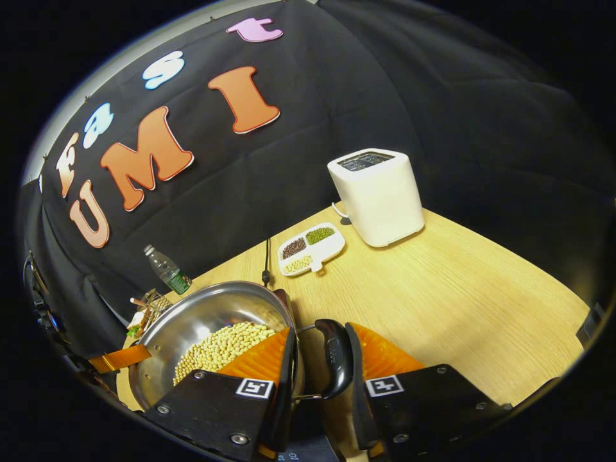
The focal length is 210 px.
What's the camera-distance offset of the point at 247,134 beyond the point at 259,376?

0.484 m

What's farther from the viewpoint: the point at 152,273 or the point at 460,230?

the point at 152,273

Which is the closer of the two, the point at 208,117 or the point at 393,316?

the point at 393,316

